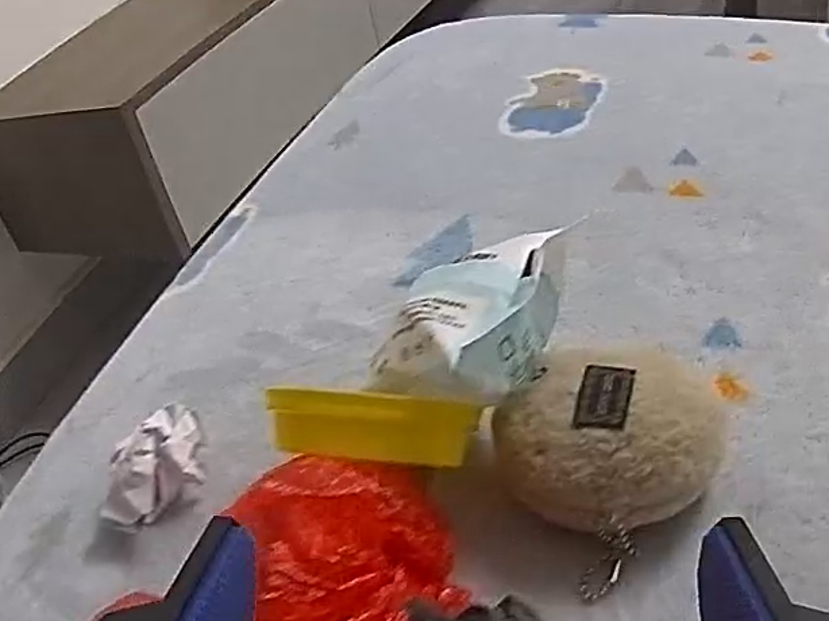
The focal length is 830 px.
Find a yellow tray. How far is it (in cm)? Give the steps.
Position in the image: (369, 425)
Opposite edges: (269, 418), (474, 436)
Size in pixels = sqrt((474 - 269)^2 + (436 - 418)^2) = 206 px
Actual size ≈ 6.3 cm
Distance from the camera = focal length * actual size / size in pixels = 830 * 6.3 / 206 = 25.4 cm
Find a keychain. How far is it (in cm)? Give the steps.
Position in the image: (616, 454)
Opposite edges: (538, 516), (684, 361)
Size in pixels = sqrt((684 - 538)^2 + (516 - 361)^2) = 213 px
Actual size ≈ 6.7 cm
Distance from the camera = focal length * actual size / size in pixels = 830 * 6.7 / 213 = 26.1 cm
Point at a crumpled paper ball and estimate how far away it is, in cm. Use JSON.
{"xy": [157, 466], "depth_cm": 29.0}
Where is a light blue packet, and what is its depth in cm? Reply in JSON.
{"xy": [478, 323], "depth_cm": 23.6}
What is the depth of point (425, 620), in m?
0.200
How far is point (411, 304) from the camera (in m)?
0.256
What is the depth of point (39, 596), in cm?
27.5
